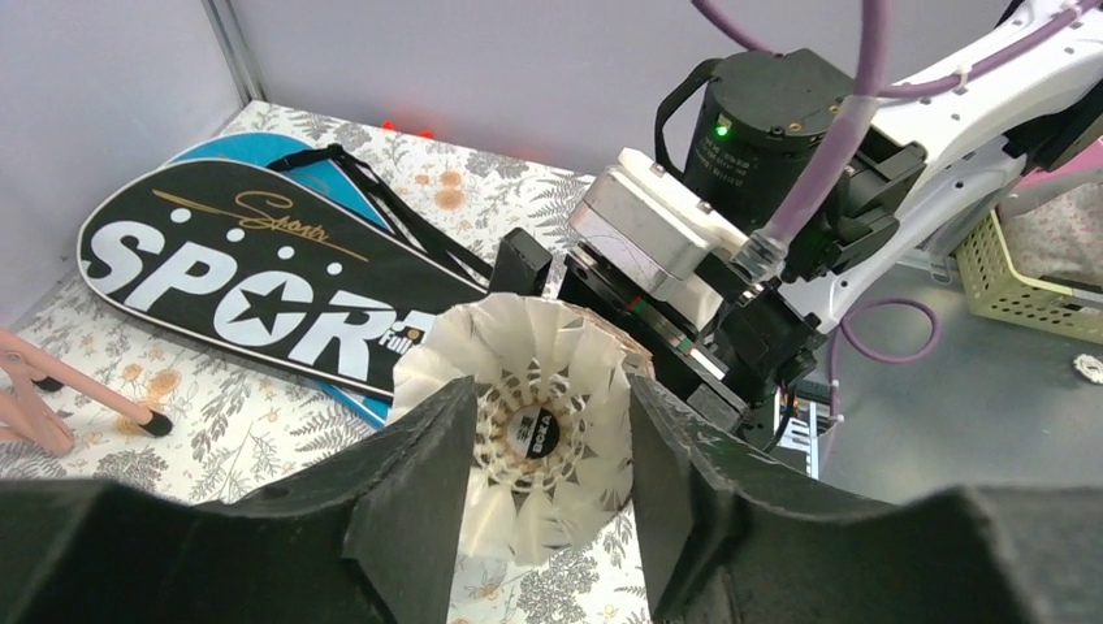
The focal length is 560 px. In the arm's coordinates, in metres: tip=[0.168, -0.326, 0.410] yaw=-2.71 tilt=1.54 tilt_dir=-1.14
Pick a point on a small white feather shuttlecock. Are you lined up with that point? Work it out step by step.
Small white feather shuttlecock: pixel (549, 360)
Where the gripper would land if lowered vertically: below the image
Gap right in the image ~ 0.001 m
Gap up in the image ~ 0.006 m
Image right, in the arm's axes = (cos(yaw), sin(yaw)) = (cos(-2.71), sin(-2.71)) = (-0.908, -0.418)
Image up, in the arm's axes = (-sin(yaw), cos(yaw)) = (0.418, -0.908)
Move = gap right * image right + gap up * image up = 0.001 * (-0.908, -0.418) + 0.006 * (0.418, -0.908) = (0.002, -0.006) m
Target = tip + move = (0.168, -0.326) + (0.002, -0.006) = (0.170, -0.332) m
Distance to move = sqrt(0.002**2 + (-0.006)**2) = 0.006 m
Lined up (within 0.02 m)? 0.006 < 0.02, so yes
